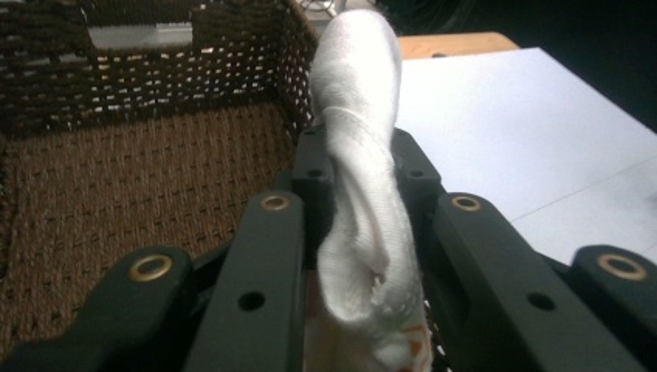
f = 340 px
Prompt: Depth reading at the white cloth near (360, 192)? Roughly is fine. Write numbers in words.
Response: Eighty-eight millimetres

Prompt: Taking depth into account, what's the distance between the spot at (639, 168) and the white cloth near (360, 192)? Roughly is fine. Write numbers in words.
Response: Six hundred ten millimetres

Prompt: Let me know whether the spot at (285, 166) is farther from the camera than 630 millimetres.
Response: No

Prompt: How far apart, point to point, are the spot at (347, 172) and the spot at (388, 275)? Roughly is fine. Write numbers in words.
Response: Twenty-nine millimetres

Prompt: Which is nearest the camera out of the spot at (536, 196) and the spot at (354, 27)?
Response: The spot at (354, 27)

Prompt: Tell me: the spot at (639, 168) or the spot at (347, 172), which is nearer the camera?
Response: The spot at (347, 172)

Prompt: Range to the spot at (211, 160)? Roughly is fine. Write numbers in words.
Response: Three hundred eighteen millimetres

Prompt: How far away does the spot at (388, 275) sit from the point where this was shot? Roughly is fine. Write numbers in words.
Response: Seventy-nine millimetres

